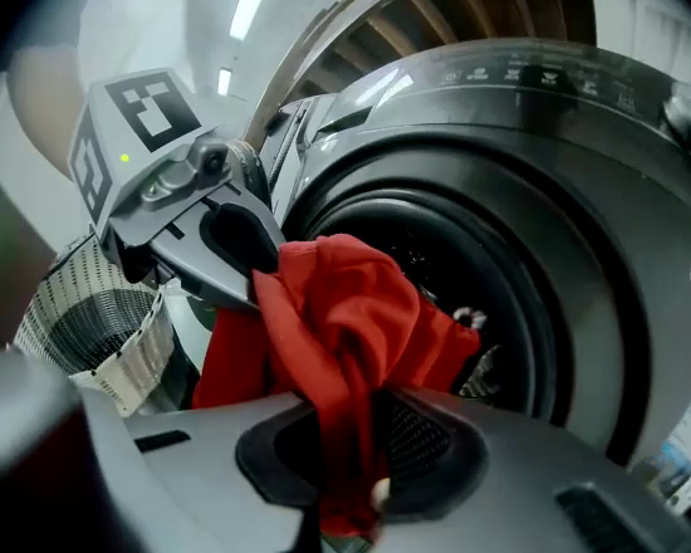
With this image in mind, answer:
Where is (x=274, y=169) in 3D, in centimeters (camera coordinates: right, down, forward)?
(-27.8, -41.4, 66.8)

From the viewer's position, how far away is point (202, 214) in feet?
0.390

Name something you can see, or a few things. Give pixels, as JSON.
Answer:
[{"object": "drum", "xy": [467, 306]}, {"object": "red garment", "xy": [343, 319]}]

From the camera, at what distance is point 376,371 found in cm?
8.9

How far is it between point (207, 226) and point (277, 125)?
0.888 m

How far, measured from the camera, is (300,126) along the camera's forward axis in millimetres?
598

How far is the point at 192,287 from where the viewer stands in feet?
0.336

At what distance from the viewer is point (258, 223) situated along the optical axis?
151 millimetres

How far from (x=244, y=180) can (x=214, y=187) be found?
0.222m

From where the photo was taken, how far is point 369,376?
9.0 centimetres

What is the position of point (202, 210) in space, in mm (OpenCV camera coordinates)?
(-104, -49, 120)

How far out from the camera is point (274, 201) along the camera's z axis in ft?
2.141

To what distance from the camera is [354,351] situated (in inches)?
3.69

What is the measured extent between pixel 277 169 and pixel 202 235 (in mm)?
686
